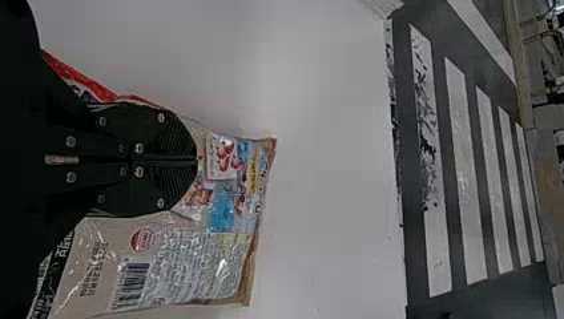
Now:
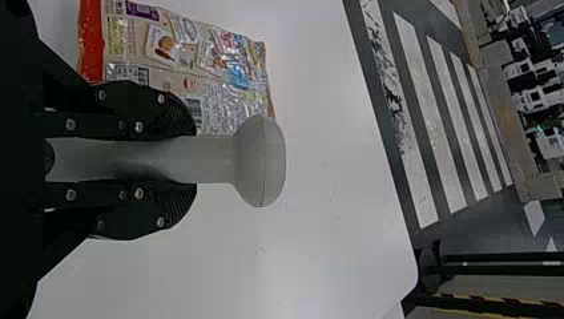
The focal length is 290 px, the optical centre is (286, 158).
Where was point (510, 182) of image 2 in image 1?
[541, 258]
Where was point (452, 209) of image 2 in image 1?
[470, 280]
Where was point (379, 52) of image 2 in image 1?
[422, 98]
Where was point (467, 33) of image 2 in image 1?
[521, 90]
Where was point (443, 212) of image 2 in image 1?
[459, 281]
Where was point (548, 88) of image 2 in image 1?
out of view
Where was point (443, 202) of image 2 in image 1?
[461, 270]
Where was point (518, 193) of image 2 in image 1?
[548, 271]
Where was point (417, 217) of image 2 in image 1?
[428, 283]
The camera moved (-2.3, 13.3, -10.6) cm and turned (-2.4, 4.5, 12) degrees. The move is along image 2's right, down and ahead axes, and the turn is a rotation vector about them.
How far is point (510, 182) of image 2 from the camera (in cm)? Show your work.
Same point in image 1: (541, 258)
Lens distortion: small
Corrected for the turn = (541, 258) rotated by (2.4, -4.5, -12) degrees = (514, 190)
Disparity in y = 190 - 182 = 8 px, too small to triangulate
Depth ≈ 498.0 cm
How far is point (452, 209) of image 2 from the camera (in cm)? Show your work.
Same point in image 1: (470, 280)
Lens distortion: small
Corrected for the turn = (470, 280) rotated by (2.4, -4.5, -12) degrees = (456, 225)
Disparity in y = 225 - 209 = 16 px
Pixels from centre = 225 - 158 = 67 px
Depth = (focal length · move down - pixels from centre · move ahead) / disparity = (290 · 13.3 - 67 · (-10.6)) / 16 = (3857 - (-710.2)) / 16 = 4567.2 / 16 = 285.4 cm
